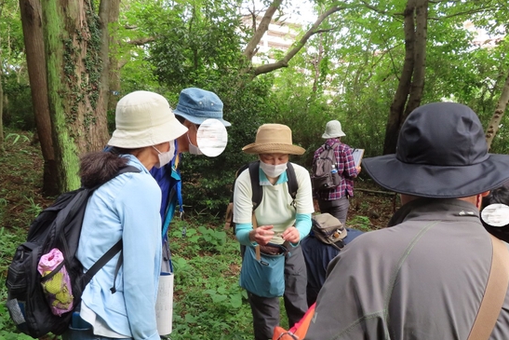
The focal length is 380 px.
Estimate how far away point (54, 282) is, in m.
1.42
